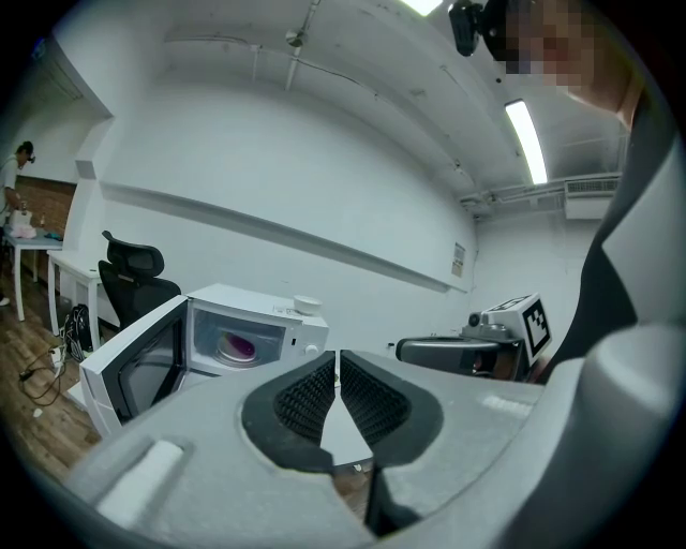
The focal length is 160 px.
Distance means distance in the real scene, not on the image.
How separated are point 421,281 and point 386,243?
0.963 m

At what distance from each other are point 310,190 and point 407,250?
1.387 m

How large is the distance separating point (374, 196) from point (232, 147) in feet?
5.081

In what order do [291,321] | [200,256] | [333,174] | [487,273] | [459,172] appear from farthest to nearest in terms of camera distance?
[487,273] → [459,172] → [333,174] → [200,256] → [291,321]

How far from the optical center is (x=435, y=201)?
2213mm

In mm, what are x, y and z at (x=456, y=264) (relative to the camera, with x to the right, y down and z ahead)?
(2112, -143, 2607)

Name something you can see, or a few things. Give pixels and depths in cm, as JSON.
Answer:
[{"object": "eggplant", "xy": [240, 346], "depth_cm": 51.9}]

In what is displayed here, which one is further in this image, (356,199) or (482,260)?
(482,260)

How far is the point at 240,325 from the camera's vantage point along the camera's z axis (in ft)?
2.149

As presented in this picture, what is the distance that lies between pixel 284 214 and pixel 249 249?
45.5 cm

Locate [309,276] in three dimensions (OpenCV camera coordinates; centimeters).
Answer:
(-31.9, 4.1, 162.2)

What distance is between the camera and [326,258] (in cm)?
168.1

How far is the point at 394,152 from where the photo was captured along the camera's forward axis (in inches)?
71.77

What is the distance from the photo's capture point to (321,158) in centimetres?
144.3

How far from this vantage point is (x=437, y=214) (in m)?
2.256

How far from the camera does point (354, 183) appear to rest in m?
1.616

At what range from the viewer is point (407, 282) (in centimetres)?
219.0
